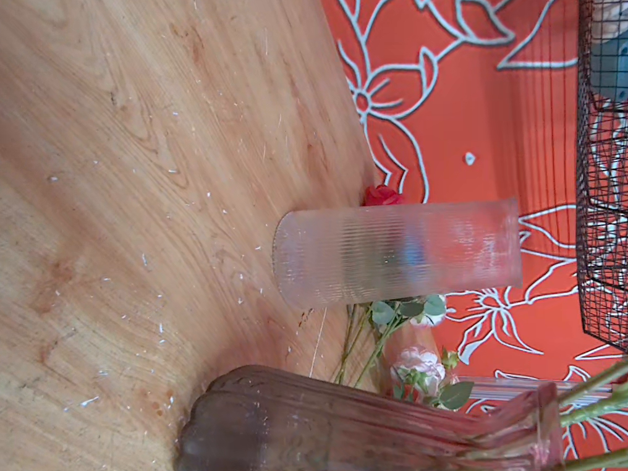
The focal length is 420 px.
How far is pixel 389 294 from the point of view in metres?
0.345

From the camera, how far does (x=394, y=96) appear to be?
0.579 meters

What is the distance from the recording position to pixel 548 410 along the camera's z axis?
18.3 cm

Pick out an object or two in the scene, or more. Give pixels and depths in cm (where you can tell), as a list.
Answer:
- ribbed smoky vase (362, 462): 21.5 cm
- clear ribbed glass (393, 253)

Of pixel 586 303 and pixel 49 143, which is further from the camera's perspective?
pixel 586 303

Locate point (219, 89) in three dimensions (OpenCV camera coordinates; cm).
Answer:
(-6.9, -10.2, 33.0)

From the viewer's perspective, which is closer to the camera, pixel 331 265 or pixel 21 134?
pixel 21 134

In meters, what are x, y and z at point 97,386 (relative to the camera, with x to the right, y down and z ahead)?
(-0.110, 0.073, 0.222)

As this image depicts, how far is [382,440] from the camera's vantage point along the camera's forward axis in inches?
8.64

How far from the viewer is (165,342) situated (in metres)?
0.263

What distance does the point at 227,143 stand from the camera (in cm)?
33.3

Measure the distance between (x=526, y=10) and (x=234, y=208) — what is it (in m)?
0.398

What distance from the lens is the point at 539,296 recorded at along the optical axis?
0.725m

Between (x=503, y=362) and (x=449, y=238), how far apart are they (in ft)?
2.295

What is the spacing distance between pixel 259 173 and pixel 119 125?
13.1 centimetres

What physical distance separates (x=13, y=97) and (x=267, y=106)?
20.8 centimetres

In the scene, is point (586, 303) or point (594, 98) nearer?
point (594, 98)

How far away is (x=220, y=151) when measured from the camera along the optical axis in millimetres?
325
